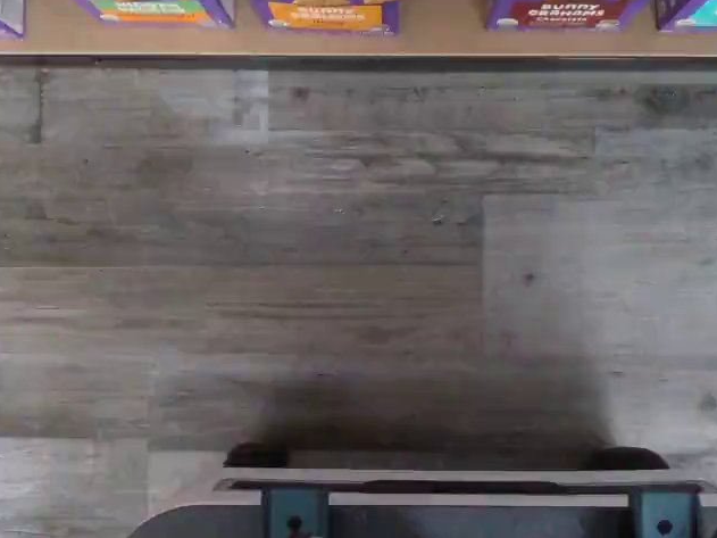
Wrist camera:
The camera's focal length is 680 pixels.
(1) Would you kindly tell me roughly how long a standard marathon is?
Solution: About 42 kilometres (26 miles).
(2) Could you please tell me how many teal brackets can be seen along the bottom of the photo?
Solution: There are two teal brackets.
(3) How far does the tan board seen at (439,42) lie from the point of view of this shot?
Solution: 72.4 centimetres
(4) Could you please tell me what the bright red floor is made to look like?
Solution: The floor is greyish, with a wood-plank look.
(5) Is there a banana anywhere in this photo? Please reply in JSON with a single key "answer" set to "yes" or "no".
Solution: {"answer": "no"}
(6) Tell me how far into the scene the surface at (353,320) sits, measured from the camera.
Solution: 79.5 centimetres
